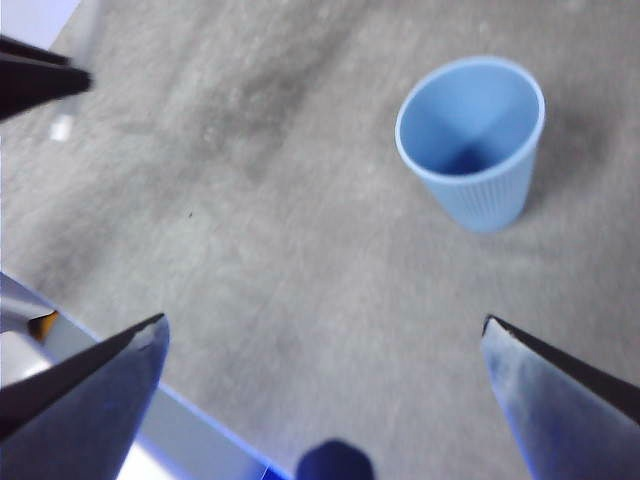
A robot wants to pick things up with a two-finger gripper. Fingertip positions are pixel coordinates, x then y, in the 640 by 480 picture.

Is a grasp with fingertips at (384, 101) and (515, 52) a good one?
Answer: No

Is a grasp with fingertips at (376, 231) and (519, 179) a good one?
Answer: No

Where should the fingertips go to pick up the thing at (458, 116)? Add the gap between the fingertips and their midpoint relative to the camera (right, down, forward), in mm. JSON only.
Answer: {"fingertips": [[401, 162], [549, 123]], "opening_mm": 90, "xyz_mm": [90, -60, 284]}

